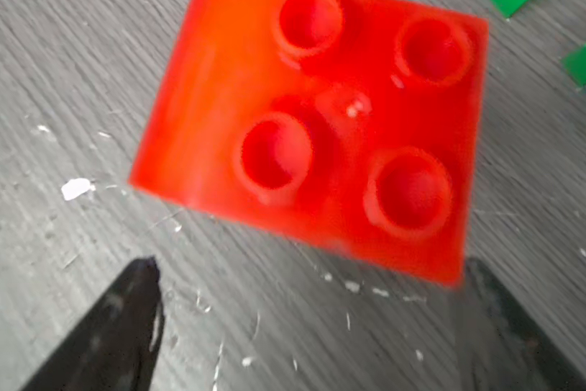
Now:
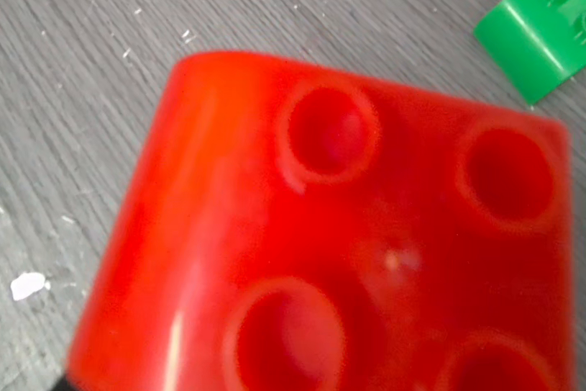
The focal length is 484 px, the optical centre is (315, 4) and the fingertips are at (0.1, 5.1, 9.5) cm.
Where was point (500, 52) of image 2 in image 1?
out of view
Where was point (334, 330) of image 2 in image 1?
[306, 145]
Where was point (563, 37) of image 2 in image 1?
out of view
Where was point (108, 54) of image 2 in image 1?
out of view
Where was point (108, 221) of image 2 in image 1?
[138, 130]
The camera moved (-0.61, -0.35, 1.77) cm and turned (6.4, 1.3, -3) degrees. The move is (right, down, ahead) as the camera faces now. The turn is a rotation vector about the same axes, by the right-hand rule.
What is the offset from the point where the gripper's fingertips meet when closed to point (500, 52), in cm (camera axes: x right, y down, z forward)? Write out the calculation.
In image 1: out of view, so can't triangulate
Depth ≈ 17.1 cm
Right of the camera = (x − centre x) × depth ÷ focal length = (500 − 315) × 17.1 ÷ 484 = 6.5 cm
Down from the camera = (y − centre y) × depth ÷ focal length = (52 − 4) × 17.1 ÷ 484 = 1.7 cm
Offset = (right, down, depth) − fingertips = (6.5, 1.7, 17.1) − (0.1, 5.1, 9.5) = (6.4, -3.4, 7.6) cm
If I closed now, would that point be between the fingertips? no
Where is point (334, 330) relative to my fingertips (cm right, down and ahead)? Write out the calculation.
In image 1: (306, 145)
Lens distortion: small
Without the rotation = (306, 145) rotated by (-6.4, -1.3, 3) degrees = (285, 205)
Disparity in y = 205 − 330 = -125 px
Pixels from centre = 205 − 4 = 201 px
Depth = (focal length × move down − pixels from centre × move ahead) ÷ disparity = (484 × (-0.35) − 201 × 1.77) ÷ (-125) = (-169.4 − 355.77) ÷ (-125) = -525.17 ÷ (-125) = 4.2 cm
Right of the camera ≈ 0.2 cm
Down from the camera ≈ 2.6 cm
Offset = (right, down, depth) − fingertips = (0.2, 2.6, 4.2) − (0.1, 5.1, 9.5) = (0.1, -2.5, -5.3) cm
If I closed now, would that point be between the fingertips? no
